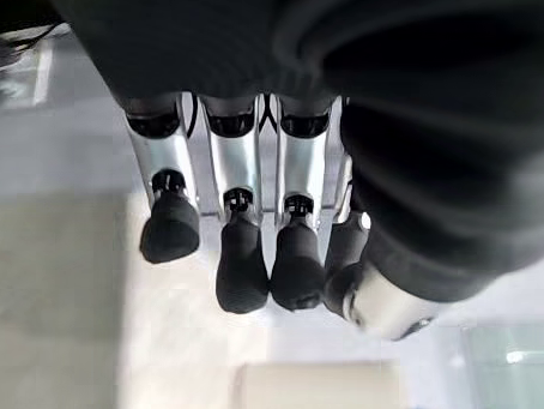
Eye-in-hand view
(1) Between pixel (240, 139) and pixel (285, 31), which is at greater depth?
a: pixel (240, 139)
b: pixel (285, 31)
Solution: a
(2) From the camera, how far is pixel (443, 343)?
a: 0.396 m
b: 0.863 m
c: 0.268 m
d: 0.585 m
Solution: d
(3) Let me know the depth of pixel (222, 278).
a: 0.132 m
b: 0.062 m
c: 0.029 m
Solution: a
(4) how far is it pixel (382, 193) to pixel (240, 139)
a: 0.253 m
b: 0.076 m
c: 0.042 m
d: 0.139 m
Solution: b
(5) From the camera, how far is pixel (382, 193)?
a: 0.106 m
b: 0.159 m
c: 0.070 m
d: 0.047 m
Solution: c
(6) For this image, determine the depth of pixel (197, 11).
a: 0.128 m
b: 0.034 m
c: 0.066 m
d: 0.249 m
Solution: c
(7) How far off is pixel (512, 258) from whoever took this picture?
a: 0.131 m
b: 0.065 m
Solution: b
